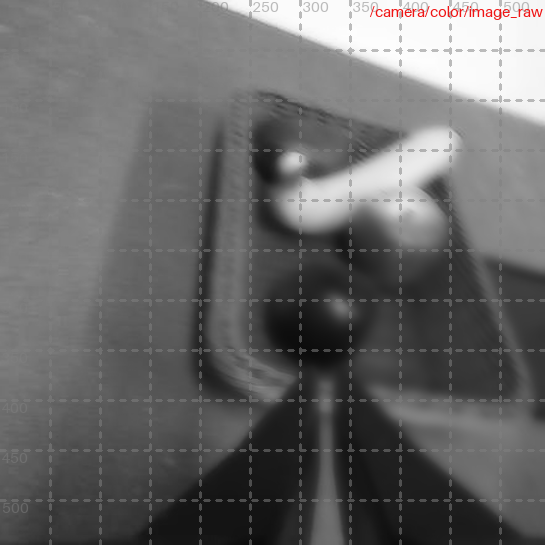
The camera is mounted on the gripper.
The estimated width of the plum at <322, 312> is 6.1 centimetres.
